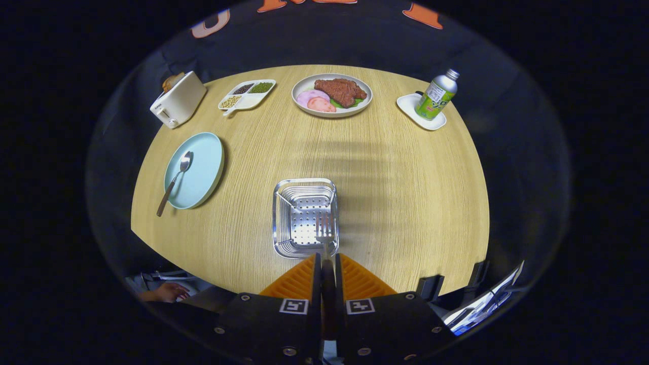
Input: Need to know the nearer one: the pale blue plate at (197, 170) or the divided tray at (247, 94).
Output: The pale blue plate
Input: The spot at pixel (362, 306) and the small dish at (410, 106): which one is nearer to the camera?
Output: The spot at pixel (362, 306)
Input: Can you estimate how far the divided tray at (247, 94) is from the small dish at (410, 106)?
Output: 47.5 centimeters
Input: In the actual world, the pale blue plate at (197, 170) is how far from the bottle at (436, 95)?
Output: 60.6 centimeters
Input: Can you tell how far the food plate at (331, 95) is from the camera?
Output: 34.9 centimeters
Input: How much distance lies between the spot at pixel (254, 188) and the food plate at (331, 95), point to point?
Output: 31.0 centimeters
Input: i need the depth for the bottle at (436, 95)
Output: 26.7 centimeters
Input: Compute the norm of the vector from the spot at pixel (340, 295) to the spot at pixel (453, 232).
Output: 33.3 centimeters
